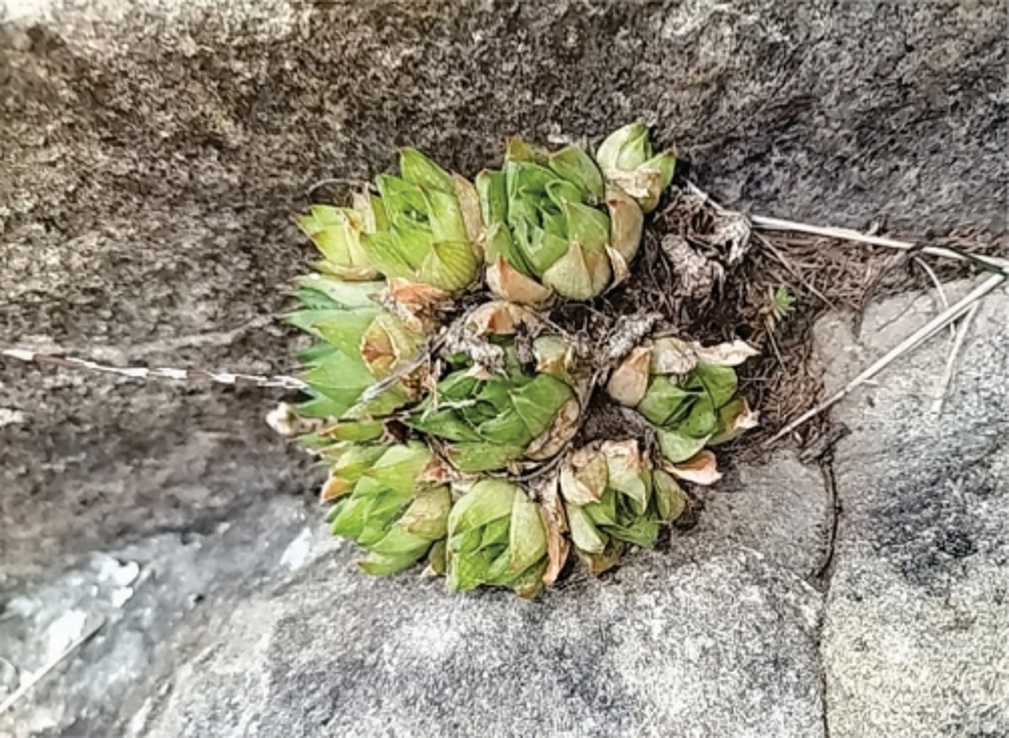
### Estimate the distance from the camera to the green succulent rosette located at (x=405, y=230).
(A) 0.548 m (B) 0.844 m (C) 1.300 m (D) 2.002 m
(A) 0.548 m

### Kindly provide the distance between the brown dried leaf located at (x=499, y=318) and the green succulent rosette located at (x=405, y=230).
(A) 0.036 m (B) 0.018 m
(A) 0.036 m

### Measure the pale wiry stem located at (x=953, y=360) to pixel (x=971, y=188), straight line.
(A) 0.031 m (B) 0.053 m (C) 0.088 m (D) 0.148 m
(B) 0.053 m

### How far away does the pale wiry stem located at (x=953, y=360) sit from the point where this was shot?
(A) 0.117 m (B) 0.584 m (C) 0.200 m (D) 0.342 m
(B) 0.584 m

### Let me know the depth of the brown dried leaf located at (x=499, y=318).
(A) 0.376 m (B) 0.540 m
(B) 0.540 m

